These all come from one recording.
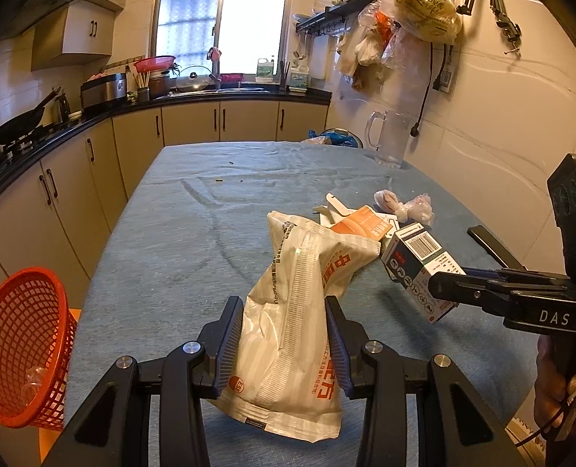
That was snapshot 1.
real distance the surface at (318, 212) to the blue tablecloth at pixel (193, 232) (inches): 7
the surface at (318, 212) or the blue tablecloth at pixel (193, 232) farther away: surface at (318, 212)
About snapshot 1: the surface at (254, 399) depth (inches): 3
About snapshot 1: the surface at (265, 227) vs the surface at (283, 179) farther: surface at (283, 179)
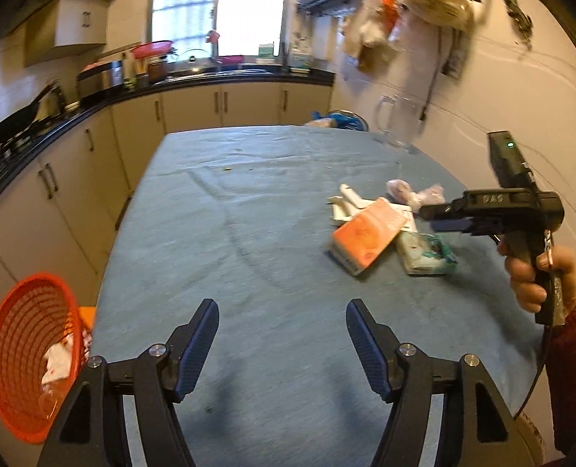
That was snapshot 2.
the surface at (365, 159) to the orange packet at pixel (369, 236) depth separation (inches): 9
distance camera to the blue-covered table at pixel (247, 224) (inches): 10
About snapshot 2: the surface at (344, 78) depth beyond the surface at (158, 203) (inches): 34
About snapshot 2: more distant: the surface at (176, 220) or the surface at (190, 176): surface at (190, 176)
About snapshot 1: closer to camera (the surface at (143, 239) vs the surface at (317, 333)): surface at (317, 333)
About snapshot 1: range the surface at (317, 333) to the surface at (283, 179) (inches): 13
